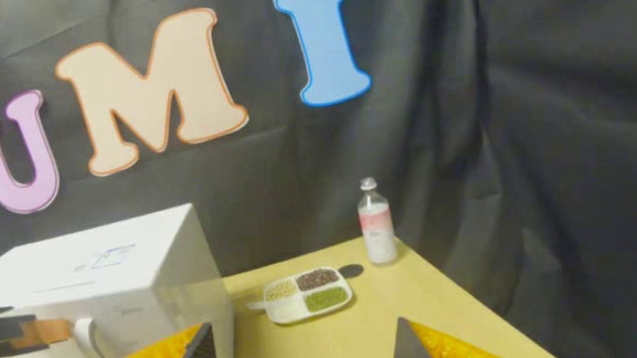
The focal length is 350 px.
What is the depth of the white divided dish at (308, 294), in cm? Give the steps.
True size ~ 16.7 cm
Opposite edges: (262, 310), (348, 282)
Apparent size = sqrt((348 - 262)**2 + (310 - 282)**2) = 90 px
Distance from the camera = focal length * true size / apparent size = 350 * 16.7 / 90 = 64.9 cm
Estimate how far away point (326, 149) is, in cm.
77.5
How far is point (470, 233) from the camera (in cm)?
86.6
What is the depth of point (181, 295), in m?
0.385
